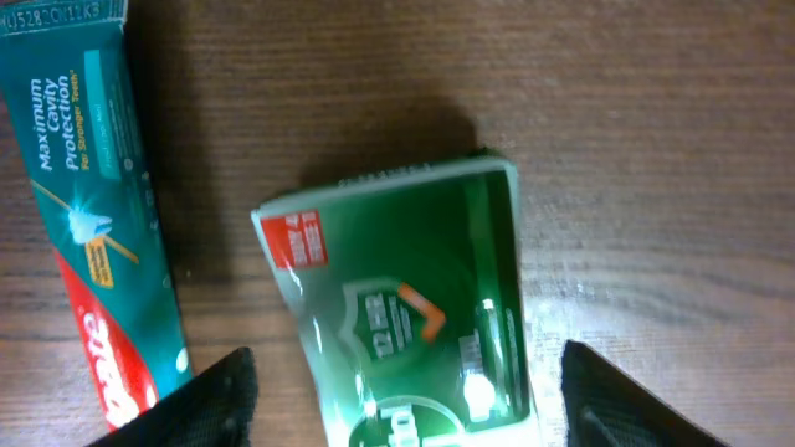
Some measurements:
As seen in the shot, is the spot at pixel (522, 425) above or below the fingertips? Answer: below
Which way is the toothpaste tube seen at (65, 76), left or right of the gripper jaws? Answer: left
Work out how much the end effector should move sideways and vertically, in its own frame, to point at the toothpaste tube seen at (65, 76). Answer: left 7.2 cm / up 6.4 cm
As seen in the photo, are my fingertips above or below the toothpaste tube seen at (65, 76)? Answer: below
